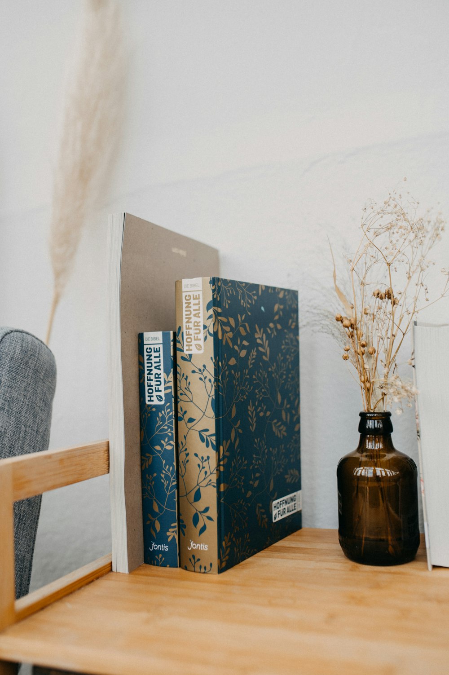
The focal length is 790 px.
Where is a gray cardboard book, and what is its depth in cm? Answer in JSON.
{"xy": [126, 319], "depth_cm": 60.4}
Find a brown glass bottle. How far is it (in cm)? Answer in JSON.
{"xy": [377, 497], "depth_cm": 58.8}
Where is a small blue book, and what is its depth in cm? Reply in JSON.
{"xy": [159, 448], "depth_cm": 60.9}
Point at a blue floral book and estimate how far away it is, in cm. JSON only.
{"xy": [237, 421], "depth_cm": 60.7}
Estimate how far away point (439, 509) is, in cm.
57.6
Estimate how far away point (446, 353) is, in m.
0.58
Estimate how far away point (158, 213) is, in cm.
80.7
